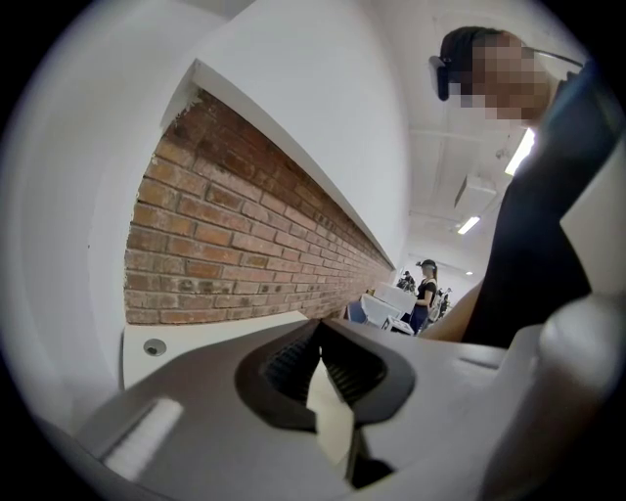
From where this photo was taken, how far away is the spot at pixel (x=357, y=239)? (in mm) Roughly 1306mm.
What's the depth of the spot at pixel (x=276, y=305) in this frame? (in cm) Roughly 71.4cm.
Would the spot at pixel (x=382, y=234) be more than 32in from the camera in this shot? Yes.
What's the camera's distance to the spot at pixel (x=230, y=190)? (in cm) Roughly 40.4cm.
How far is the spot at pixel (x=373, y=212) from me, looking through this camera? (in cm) Roughly 100.8cm.
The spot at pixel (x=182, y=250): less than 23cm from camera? No.
